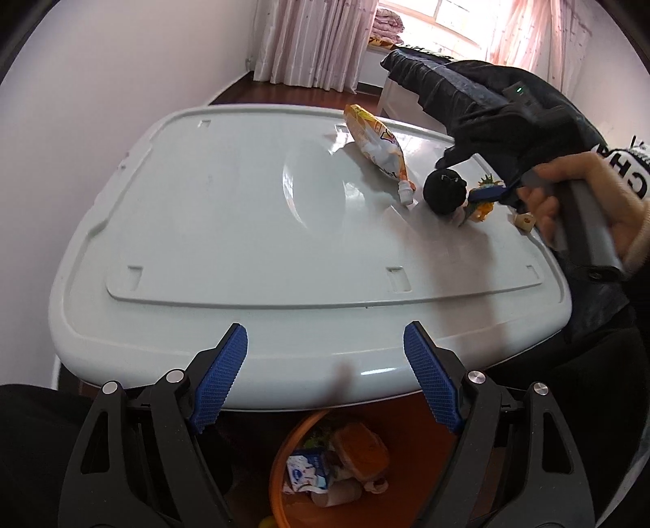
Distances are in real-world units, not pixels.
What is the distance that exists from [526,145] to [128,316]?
35.4 cm

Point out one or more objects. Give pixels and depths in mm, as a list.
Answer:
- dark jacket [466, 97]: 491 mm
- small tan cube [524, 221]: 307 mm
- orange bin [284, 459]: 174 mm
- white table [202, 223]: 208 mm
- black fuzzy toy [445, 190]: 263 mm
- orange drink pouch [375, 148]: 290 mm

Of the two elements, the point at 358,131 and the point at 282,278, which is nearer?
the point at 282,278

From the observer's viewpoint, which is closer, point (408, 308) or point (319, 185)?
point (408, 308)

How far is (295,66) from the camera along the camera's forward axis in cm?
144.1

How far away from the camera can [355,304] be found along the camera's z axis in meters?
0.19

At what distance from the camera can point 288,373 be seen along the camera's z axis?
0.15 m

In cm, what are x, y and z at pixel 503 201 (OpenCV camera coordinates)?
(20.9, -7.5, 23.5)

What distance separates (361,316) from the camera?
0.19 m

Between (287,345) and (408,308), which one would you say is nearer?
(287,345)

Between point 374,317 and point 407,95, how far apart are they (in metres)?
1.20

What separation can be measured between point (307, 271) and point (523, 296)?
0.26 m

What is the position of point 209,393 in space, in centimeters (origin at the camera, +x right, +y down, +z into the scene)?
(-4.0, 4.4, 7.0)

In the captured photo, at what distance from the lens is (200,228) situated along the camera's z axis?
0.671 feet

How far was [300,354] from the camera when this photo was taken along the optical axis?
6.26 inches

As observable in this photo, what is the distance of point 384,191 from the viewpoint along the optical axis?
0.947 ft

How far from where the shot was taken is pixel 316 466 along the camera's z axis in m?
0.29

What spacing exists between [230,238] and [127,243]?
0.349 ft
